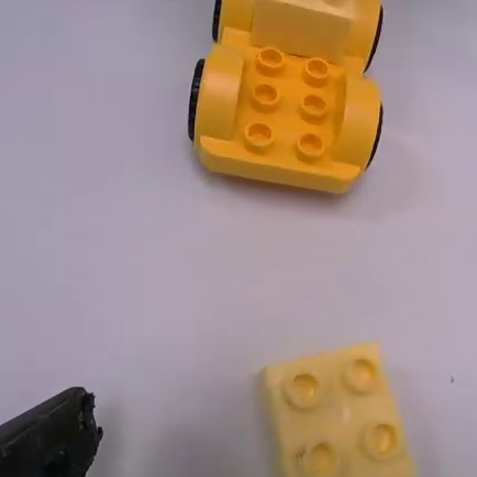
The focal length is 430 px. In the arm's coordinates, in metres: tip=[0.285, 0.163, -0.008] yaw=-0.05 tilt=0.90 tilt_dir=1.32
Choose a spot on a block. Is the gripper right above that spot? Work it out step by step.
Block: at (342, 458)
Where the gripper would land: (292, 414)
Offset right in the picture ≈ 0.013 m
Offset up in the picture ≈ -0.010 m
Picture right, in the arm's axes = (cos(yaw), sin(yaw)) = (cos(-0.05), sin(-0.05)) = (0.999, -0.050)
Picture up, in the arm's axes = (-sin(yaw), cos(yaw)) = (0.050, 0.999)
Move = offset right · picture right + offset up · picture up = 0.013 · (0.999, -0.050) + (-0.010) · (0.050, 0.999) = (0.012, -0.011) m
New position = tip + move = (0.285, 0.163) + (0.012, -0.011) = (0.297, 0.152) m
Distance to move = √(0.012² + (-0.011)²) = 0.016 m
Lined up (within 0.02 m)? 0.016 < 0.02, so yes
